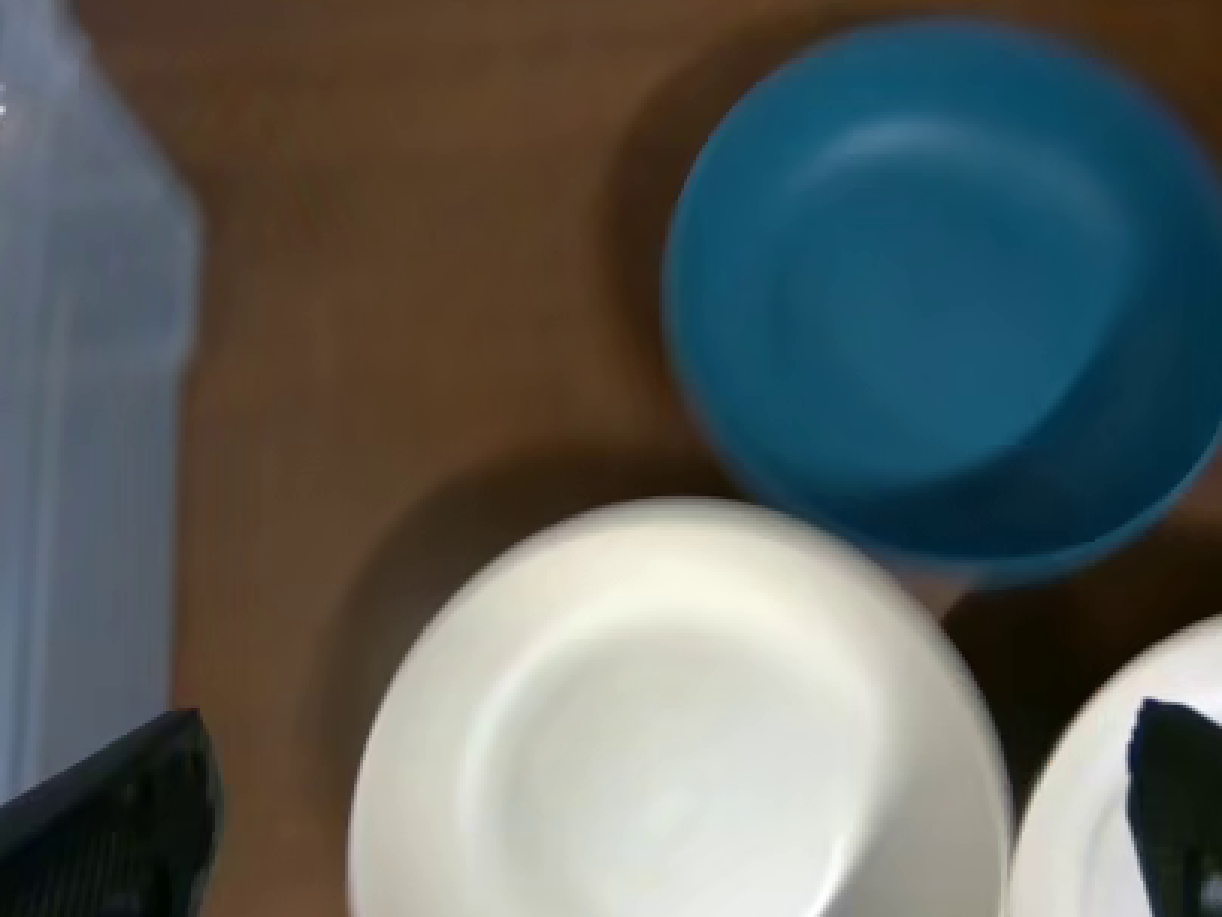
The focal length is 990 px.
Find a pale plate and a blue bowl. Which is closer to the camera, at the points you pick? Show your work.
Pale plate: at (682, 773), depth ≈ 34.4 cm
Blue bowl: at (966, 313), depth ≈ 38.6 cm
Depths: 34.4 < 38.6
Closer to the camera: pale plate
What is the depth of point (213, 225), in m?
0.401
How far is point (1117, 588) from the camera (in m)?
0.361
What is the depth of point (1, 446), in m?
0.246
